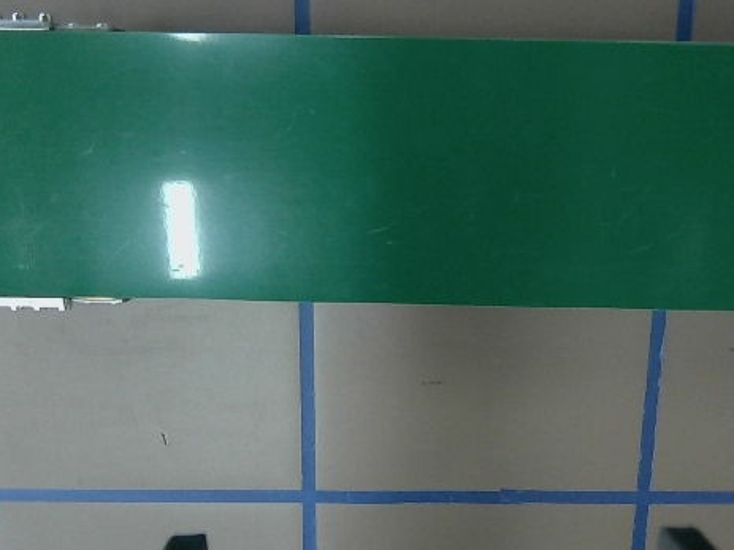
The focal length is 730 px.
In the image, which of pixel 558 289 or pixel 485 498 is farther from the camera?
pixel 485 498

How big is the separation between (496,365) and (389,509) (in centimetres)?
13.2

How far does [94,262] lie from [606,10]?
1.138 ft

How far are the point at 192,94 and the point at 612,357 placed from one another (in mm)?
322

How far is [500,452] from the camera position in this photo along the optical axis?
0.517 meters

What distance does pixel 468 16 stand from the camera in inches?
18.12

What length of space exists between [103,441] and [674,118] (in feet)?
1.407

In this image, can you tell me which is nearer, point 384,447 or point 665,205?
point 665,205

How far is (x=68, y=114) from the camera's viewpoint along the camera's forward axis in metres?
0.408

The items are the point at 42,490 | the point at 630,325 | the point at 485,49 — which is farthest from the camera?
the point at 42,490

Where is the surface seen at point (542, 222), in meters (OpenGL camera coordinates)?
(0.100, 0.030, -0.415)

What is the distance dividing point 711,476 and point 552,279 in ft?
0.720

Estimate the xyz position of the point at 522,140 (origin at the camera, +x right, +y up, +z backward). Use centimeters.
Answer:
(8.6, 7.5, -40.7)

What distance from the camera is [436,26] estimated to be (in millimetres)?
462

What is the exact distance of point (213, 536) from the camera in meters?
0.535

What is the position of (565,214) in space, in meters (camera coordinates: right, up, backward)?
(0.112, 0.034, -0.414)

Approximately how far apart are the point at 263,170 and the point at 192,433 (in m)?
0.213

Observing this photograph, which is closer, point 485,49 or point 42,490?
point 485,49

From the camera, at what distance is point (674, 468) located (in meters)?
0.516

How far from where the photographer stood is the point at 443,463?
0.520 m

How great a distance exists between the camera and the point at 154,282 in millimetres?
425

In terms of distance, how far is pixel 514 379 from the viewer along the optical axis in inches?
19.94

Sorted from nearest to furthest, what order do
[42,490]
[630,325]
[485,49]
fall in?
1. [485,49]
2. [630,325]
3. [42,490]
